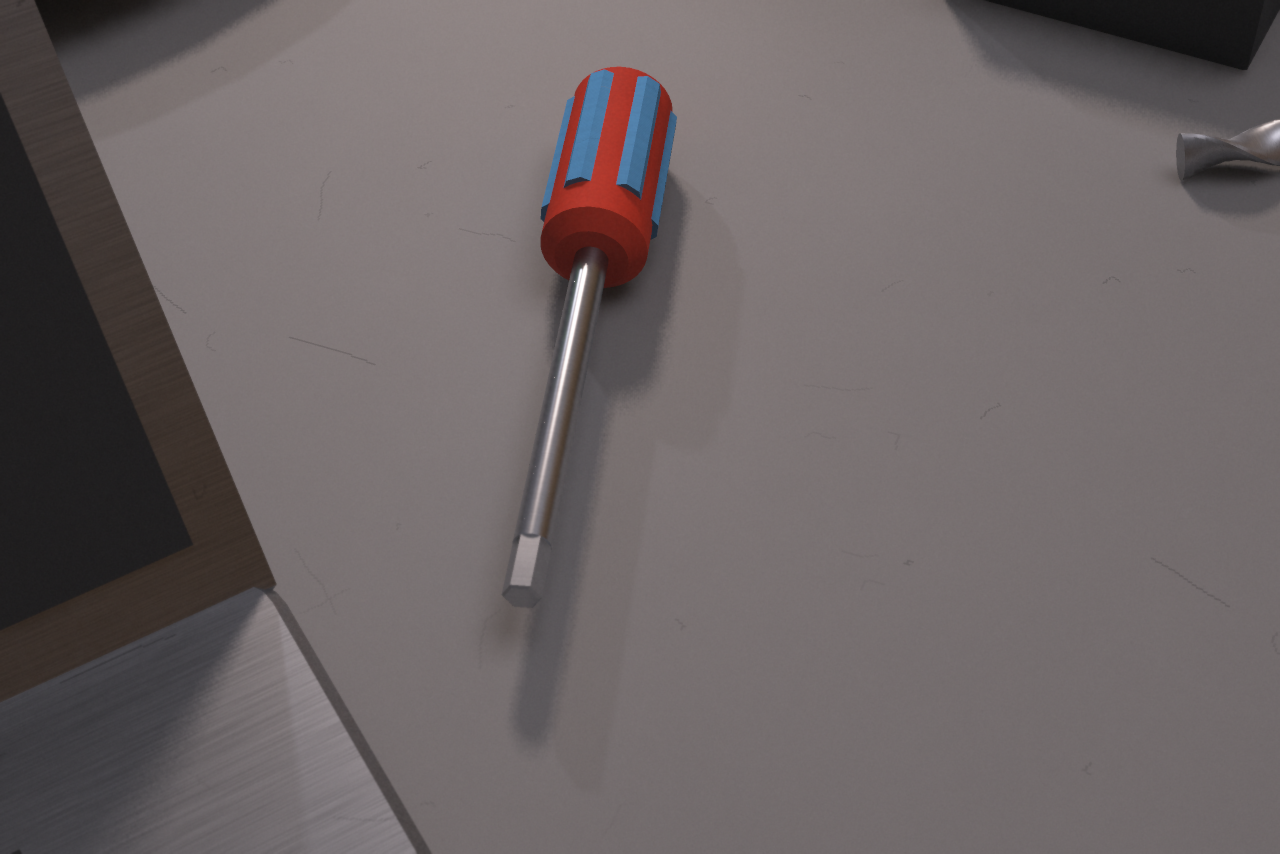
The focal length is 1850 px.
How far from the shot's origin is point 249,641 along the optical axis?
0.270 metres

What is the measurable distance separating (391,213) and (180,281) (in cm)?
4.1

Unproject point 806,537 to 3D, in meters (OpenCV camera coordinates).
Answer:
(0.027, 0.018, 0.294)

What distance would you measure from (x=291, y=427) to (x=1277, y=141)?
0.190m

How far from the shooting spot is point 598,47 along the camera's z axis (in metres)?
0.385

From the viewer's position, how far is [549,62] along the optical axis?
1.255 feet

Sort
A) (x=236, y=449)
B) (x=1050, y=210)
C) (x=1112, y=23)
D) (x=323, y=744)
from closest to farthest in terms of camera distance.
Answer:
(x=323, y=744), (x=236, y=449), (x=1050, y=210), (x=1112, y=23)

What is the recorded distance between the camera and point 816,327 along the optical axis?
1.072 ft

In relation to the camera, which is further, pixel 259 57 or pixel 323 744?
pixel 259 57

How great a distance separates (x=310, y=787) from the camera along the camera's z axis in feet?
0.828

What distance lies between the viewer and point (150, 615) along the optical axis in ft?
0.888

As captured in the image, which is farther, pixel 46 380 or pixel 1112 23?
pixel 1112 23

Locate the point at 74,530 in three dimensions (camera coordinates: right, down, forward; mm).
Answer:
(-81, 15, 264)

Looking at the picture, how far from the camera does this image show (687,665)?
27.8 cm

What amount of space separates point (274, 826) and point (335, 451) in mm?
80

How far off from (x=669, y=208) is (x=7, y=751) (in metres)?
0.157

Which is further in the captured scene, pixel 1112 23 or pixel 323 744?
pixel 1112 23

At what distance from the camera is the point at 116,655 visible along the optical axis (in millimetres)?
269

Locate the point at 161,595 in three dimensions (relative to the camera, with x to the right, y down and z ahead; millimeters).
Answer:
(-70, 25, 271)

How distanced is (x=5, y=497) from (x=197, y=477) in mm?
27

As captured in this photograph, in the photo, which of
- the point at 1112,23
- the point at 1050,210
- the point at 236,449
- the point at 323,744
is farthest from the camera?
the point at 1112,23

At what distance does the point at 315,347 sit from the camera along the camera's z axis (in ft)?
1.075

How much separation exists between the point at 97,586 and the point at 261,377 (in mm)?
66
